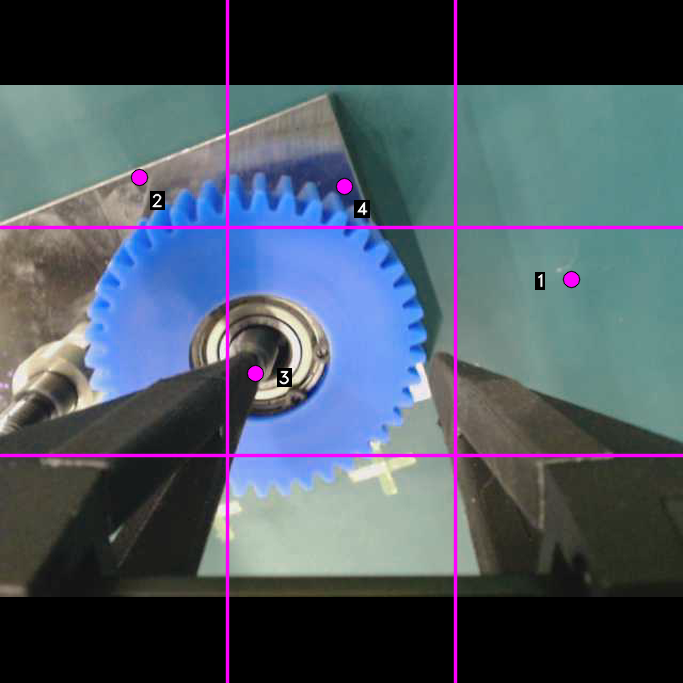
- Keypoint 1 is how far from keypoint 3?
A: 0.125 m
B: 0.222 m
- A
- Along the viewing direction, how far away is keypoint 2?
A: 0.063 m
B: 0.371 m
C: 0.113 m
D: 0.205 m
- D
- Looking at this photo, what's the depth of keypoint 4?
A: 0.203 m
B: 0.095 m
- A
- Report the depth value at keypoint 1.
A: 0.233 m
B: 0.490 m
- A
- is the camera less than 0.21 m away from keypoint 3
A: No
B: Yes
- B
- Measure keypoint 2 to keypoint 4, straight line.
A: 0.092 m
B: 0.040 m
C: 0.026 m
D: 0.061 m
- D
